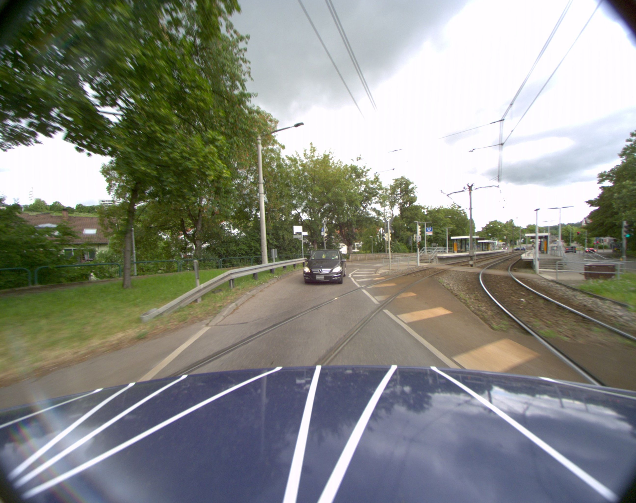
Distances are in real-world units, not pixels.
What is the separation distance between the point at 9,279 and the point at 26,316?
725cm

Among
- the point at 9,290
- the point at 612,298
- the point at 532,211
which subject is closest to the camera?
the point at 612,298

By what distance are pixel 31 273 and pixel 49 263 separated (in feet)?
5.61

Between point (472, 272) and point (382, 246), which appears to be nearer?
point (472, 272)

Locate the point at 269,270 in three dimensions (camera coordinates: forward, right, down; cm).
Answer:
(1114, -246, 80)

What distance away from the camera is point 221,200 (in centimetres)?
833

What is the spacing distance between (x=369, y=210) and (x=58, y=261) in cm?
3347

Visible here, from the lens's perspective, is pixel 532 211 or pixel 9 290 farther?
pixel 532 211

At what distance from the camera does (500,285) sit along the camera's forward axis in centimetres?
1037

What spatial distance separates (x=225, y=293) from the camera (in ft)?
24.2

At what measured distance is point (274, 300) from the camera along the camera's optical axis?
753 centimetres

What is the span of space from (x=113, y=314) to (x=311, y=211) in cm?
2218

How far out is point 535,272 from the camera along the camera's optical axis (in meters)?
15.5

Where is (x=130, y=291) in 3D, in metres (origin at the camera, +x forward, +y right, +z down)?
(7.88, -6.66, 1.33)

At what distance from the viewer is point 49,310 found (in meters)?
5.69

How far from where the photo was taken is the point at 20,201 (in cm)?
1216

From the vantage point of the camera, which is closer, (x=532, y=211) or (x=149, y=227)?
(x=532, y=211)

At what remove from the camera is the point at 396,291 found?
8691 mm

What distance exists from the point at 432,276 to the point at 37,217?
149ft

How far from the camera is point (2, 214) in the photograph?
12297mm

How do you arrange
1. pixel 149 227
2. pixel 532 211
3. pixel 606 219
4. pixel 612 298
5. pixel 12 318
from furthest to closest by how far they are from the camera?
pixel 606 219
pixel 149 227
pixel 532 211
pixel 612 298
pixel 12 318

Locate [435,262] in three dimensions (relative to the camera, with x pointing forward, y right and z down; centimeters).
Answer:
(2604, 1354, 103)

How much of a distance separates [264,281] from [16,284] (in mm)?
10208
